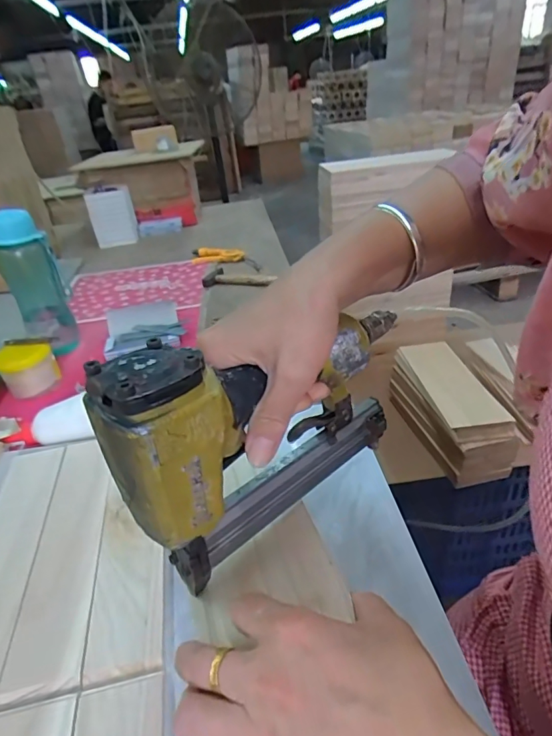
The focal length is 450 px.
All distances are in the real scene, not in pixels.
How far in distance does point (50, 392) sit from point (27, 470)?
0.719 feet

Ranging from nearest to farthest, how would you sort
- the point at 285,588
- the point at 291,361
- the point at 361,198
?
the point at 291,361, the point at 285,588, the point at 361,198

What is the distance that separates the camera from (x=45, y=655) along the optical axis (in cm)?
33.8

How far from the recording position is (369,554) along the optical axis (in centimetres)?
39.3

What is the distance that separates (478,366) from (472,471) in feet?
0.994

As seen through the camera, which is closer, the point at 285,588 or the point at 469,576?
the point at 285,588

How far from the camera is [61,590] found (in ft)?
1.260

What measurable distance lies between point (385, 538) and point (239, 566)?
0.485ft

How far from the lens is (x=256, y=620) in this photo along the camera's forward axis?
24.6 cm

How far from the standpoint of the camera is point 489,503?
36.65 inches

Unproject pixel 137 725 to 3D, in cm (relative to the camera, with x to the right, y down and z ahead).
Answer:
(-9.0, 23.1, 29.4)

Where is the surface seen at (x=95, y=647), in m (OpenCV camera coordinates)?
(-0.135, 0.210, 0.341)

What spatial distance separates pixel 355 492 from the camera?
0.442 m

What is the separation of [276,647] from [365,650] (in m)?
0.044

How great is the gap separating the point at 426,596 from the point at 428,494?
1.814 ft

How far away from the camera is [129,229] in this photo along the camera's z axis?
131.7 centimetres

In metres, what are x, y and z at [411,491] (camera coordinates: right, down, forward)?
(0.254, 0.232, 0.854)

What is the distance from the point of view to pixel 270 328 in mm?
267

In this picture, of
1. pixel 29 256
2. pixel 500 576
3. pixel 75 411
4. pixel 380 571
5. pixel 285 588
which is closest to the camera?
pixel 285 588

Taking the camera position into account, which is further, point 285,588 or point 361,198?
point 361,198

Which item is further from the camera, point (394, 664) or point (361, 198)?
point (361, 198)

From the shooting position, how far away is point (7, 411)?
681mm

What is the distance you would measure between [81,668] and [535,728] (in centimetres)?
31.4
